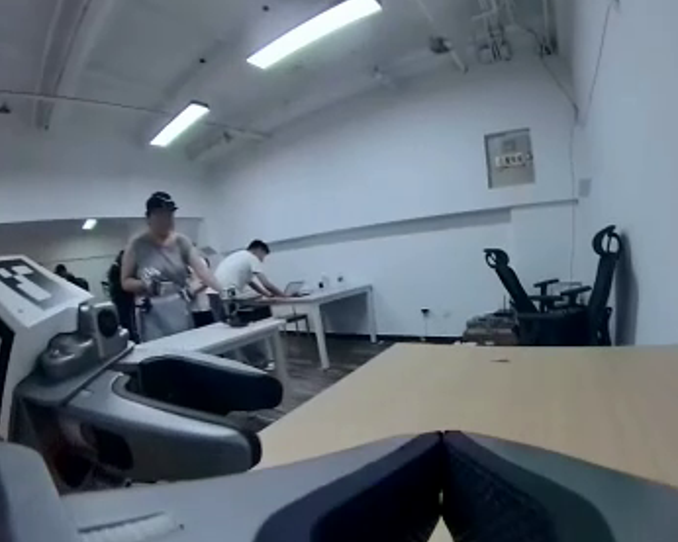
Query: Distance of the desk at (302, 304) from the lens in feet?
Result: around 9.5 ft
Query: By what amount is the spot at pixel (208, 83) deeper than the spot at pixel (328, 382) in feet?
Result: around 1.8 ft
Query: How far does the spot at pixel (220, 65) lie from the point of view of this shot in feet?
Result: around 9.1 ft
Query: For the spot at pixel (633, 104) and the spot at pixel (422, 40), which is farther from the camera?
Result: the spot at pixel (422, 40)
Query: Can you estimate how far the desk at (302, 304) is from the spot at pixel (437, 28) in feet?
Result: around 8.6 ft
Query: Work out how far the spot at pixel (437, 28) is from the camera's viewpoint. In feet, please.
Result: around 6.2 ft
